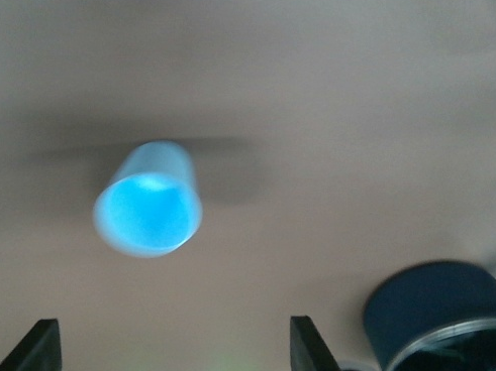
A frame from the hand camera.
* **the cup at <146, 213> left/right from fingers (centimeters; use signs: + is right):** -3.9
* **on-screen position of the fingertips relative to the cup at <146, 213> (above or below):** below
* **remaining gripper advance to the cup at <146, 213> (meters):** 0.204
